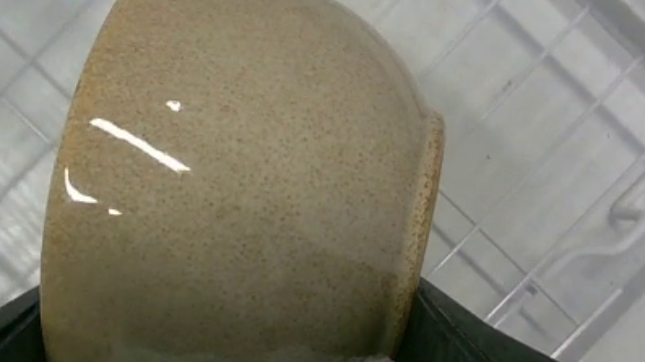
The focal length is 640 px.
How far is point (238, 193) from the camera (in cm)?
10.6
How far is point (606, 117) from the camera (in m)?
0.277
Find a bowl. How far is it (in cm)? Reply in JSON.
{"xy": [246, 172], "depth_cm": 10.7}
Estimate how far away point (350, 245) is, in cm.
11.3
